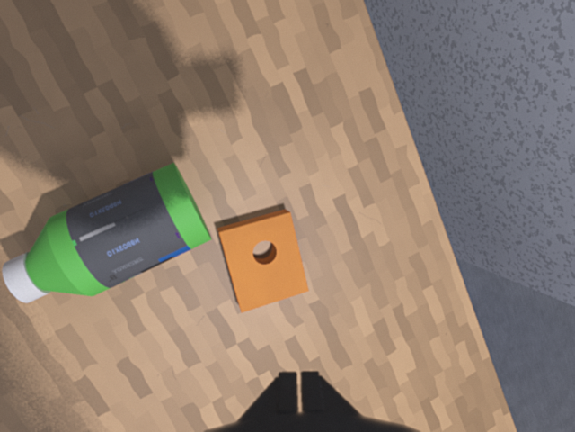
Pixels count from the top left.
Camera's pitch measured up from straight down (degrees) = 17
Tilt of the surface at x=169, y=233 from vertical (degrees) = 73
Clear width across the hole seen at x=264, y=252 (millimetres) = 19
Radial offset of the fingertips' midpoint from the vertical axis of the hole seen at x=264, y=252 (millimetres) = 23
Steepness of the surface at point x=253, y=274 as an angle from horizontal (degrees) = 0
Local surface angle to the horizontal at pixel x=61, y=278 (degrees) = 36
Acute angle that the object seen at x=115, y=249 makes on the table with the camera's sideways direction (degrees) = 24
